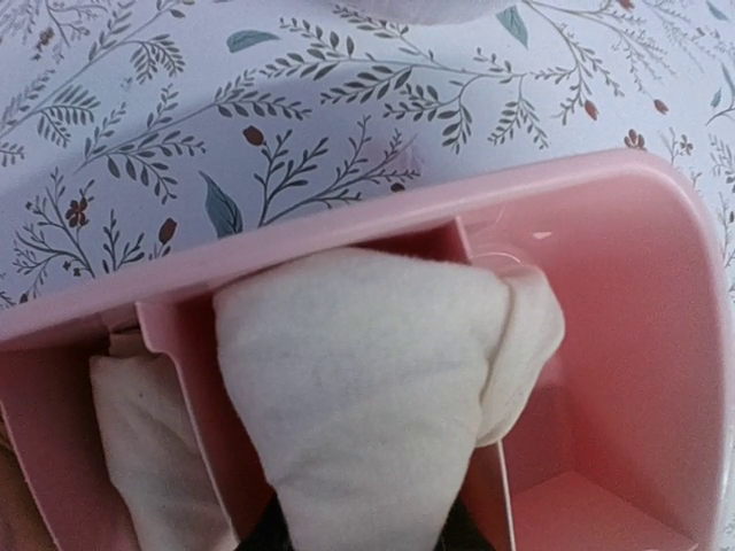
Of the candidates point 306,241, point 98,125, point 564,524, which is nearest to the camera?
point 306,241

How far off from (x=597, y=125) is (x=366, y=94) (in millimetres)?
111

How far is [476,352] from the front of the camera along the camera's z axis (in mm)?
65

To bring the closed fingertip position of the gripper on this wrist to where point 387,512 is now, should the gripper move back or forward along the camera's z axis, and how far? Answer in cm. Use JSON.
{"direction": "back", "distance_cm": 3.8}

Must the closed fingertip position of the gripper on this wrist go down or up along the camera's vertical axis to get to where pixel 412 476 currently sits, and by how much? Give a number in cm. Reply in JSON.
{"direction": "up", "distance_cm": 1.8}

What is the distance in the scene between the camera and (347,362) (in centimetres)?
6.0

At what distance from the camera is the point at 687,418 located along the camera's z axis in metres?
0.078

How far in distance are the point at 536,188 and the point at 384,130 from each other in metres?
0.096

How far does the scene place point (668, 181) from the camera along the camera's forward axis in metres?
0.067

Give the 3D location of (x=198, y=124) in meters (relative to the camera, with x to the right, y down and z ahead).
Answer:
(-0.068, -0.059, 0.143)

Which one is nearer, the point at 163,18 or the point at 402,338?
the point at 402,338

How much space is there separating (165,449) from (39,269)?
4.66 inches

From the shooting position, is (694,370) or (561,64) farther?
(561,64)

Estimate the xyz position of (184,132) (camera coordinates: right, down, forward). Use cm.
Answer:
(-7.4, -5.6, 14.2)

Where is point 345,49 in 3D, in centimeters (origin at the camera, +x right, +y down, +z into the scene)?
(-0.8, -9.4, 14.9)

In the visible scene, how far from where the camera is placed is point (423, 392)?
0.061 m

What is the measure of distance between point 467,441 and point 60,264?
17.0 cm

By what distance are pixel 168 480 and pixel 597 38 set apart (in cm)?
26.3

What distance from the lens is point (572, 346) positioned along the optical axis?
0.134m

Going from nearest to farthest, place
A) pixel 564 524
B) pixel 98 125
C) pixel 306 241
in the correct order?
pixel 306 241 → pixel 564 524 → pixel 98 125

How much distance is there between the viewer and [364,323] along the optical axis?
6.1 centimetres

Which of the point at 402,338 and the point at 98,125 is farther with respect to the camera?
the point at 98,125

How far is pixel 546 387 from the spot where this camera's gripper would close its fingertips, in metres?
0.088

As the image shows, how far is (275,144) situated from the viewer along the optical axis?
0.145 meters

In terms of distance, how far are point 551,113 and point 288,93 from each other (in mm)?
116

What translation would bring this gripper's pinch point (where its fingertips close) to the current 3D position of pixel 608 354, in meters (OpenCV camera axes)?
(0.082, -0.023, 0.020)

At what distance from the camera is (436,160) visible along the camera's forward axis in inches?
5.87
